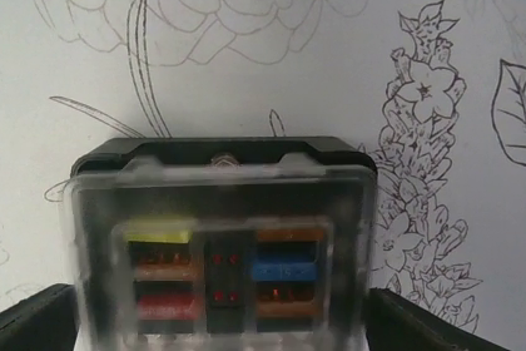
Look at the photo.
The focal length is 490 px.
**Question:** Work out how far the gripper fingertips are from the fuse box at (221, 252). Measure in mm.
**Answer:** 16 millimeters

